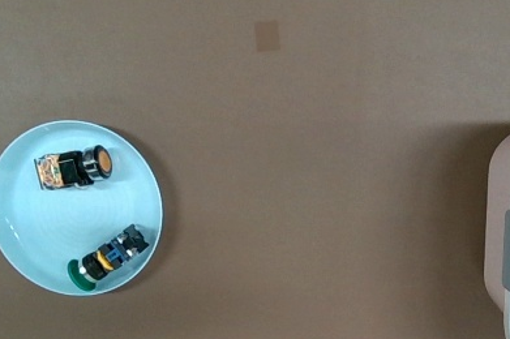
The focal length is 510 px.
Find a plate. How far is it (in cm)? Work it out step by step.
Position in the image: (43, 227)
Endpoints: (75, 121), (75, 295)
Span in the image = 295 - 121 = 174 px
Physical span ≈ 18.3 cm
Depth = focal length × physical span / span in the image = 510 × 18.3 / 174 = 53.6 cm
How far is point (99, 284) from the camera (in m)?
0.542
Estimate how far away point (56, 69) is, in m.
0.521
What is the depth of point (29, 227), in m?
0.544
